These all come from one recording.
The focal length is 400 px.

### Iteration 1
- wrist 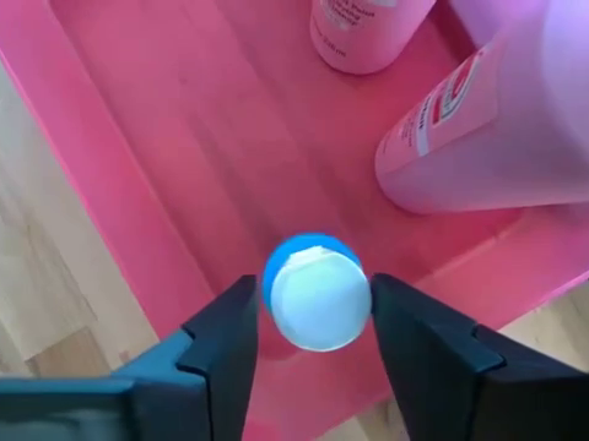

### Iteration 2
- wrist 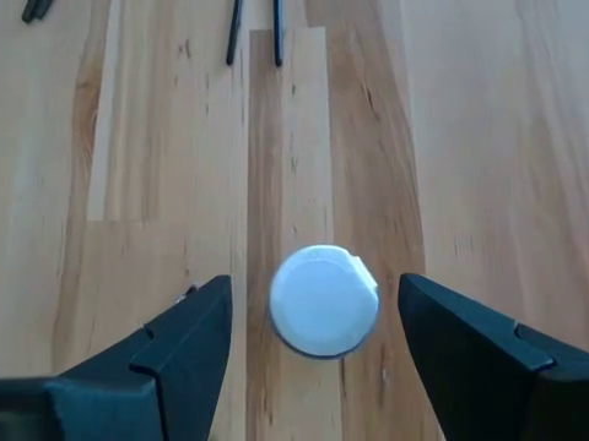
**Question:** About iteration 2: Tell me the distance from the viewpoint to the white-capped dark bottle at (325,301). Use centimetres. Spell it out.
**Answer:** ten centimetres

